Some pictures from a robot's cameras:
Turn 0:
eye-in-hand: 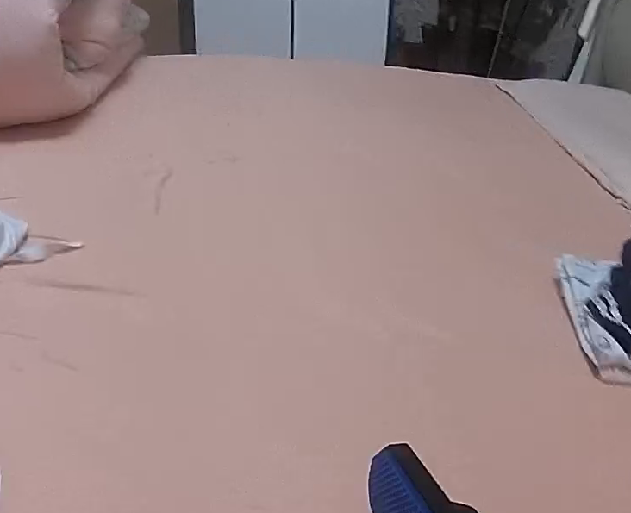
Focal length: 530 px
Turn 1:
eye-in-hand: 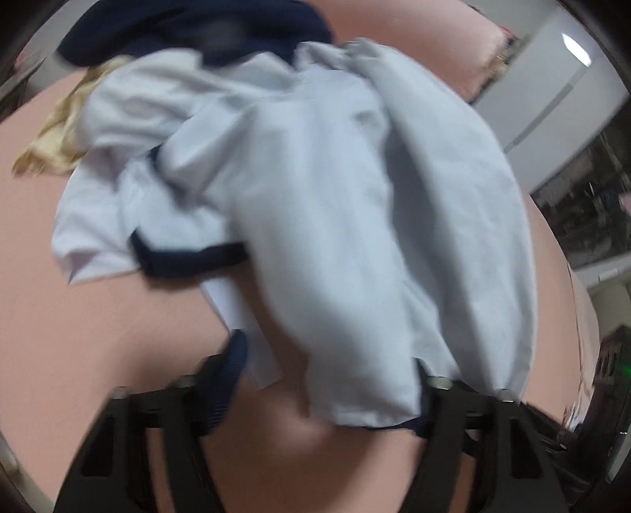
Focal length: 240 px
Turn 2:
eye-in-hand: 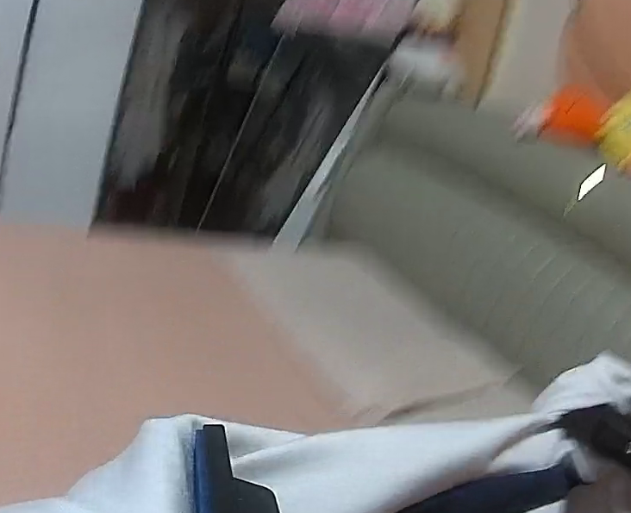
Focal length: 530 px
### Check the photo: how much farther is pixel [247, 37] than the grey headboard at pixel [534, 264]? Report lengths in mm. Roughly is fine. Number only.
902

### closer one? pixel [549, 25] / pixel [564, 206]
pixel [564, 206]

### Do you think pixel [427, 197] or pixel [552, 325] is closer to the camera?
pixel [552, 325]

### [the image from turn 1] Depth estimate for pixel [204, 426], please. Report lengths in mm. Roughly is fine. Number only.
62

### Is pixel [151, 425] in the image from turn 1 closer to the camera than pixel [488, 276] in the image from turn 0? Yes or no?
yes

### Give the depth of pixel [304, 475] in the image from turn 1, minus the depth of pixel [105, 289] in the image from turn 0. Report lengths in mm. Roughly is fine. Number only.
-383

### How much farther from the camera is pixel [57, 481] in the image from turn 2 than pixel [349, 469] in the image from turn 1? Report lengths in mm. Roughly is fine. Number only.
400

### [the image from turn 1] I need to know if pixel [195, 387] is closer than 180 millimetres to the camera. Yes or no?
yes

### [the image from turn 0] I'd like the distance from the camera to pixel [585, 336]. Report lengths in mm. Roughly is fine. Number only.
525

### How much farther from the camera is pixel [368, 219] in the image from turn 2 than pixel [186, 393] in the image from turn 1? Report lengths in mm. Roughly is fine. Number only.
1540

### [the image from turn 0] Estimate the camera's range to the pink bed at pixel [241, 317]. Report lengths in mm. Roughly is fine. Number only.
506

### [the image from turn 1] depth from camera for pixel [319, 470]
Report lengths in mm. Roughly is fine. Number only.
137

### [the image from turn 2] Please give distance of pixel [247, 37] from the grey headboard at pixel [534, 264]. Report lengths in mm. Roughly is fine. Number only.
1516

